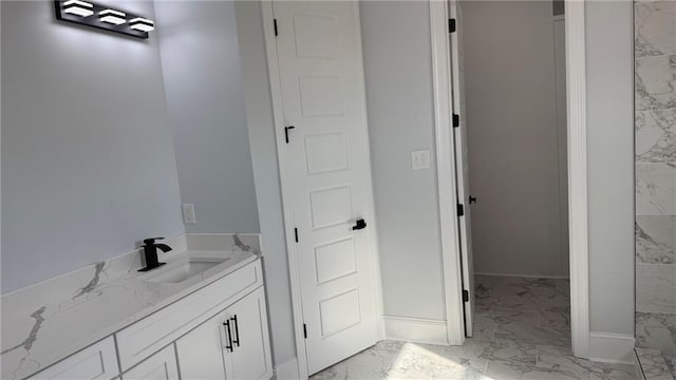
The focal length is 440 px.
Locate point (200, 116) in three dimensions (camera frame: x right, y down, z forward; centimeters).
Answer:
(-77, -41, 247)

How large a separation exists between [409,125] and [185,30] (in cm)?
144

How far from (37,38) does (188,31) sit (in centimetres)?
76

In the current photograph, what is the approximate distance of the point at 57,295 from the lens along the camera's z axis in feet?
6.18

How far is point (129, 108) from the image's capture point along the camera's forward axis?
7.59 feet

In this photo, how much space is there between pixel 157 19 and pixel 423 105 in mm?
1639

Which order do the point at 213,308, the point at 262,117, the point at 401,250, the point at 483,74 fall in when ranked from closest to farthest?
the point at 213,308
the point at 262,117
the point at 401,250
the point at 483,74

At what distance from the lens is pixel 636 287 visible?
2.50 metres

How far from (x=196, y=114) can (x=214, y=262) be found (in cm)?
82

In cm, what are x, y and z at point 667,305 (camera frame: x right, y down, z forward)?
(181, 63, 244)

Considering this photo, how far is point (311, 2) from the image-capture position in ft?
8.61

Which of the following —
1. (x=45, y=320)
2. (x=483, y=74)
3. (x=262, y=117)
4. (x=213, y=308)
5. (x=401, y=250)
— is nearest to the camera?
(x=45, y=320)

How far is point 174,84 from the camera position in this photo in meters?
2.52

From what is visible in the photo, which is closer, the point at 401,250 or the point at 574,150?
the point at 574,150

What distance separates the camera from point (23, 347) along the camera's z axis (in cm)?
145

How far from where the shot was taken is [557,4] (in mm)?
3627

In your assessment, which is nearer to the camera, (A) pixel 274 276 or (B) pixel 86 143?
(B) pixel 86 143

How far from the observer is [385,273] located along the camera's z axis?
3.05 m

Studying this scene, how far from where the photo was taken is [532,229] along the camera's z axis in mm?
3994

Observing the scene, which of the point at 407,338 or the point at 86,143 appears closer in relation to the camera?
the point at 86,143

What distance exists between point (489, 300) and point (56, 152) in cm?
318

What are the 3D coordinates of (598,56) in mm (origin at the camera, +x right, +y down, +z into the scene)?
(1423, -730, 2430)

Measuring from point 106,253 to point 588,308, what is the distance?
2670mm
